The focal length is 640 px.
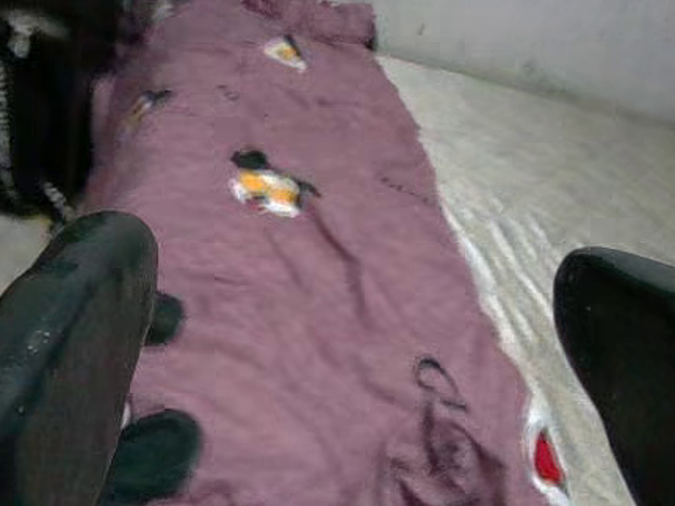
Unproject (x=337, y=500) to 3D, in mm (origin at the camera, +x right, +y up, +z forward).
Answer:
(-1, -164, 431)

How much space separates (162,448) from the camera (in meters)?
0.437

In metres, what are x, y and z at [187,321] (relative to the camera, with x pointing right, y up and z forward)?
(-0.131, -0.059, 0.551)

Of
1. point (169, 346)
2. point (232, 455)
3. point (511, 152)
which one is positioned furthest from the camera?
point (511, 152)

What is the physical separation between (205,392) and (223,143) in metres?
0.429

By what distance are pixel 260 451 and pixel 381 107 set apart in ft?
2.436

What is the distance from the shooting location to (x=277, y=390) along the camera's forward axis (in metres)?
0.513

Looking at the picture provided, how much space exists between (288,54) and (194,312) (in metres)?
0.674

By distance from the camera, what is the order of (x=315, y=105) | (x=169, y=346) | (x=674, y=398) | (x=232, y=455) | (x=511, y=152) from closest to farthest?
(x=674, y=398)
(x=232, y=455)
(x=169, y=346)
(x=315, y=105)
(x=511, y=152)

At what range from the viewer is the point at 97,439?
0.259ft

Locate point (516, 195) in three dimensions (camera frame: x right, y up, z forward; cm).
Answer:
(28.4, 9.3, 102.4)

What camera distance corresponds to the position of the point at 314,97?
1.020 metres

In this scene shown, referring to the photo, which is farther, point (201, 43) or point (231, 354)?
point (201, 43)

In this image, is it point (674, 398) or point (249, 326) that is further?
point (249, 326)

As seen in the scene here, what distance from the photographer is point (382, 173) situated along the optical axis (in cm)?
89.6

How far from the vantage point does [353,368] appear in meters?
0.565

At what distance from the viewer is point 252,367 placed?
52.6 centimetres

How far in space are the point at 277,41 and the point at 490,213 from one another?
498 mm

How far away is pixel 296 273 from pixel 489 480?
11.74 inches

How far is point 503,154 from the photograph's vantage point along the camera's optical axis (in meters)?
1.158

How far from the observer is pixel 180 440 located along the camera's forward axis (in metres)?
0.445

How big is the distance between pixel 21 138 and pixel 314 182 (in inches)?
23.94
